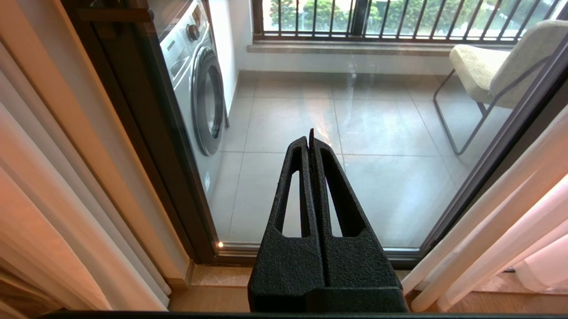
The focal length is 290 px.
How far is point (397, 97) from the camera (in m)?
0.621
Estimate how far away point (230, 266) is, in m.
1.120
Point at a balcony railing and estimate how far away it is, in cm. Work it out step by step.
Position in the image: (444, 21)
Endpoints: (254, 21), (538, 21)
Span in the image = 538 - 254 = 284 px
Real span ≈ 49.8 cm
Depth = focal length × real span / span in the image = 290 × 49.8 / 284 = 50.9 cm
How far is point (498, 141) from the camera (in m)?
0.675
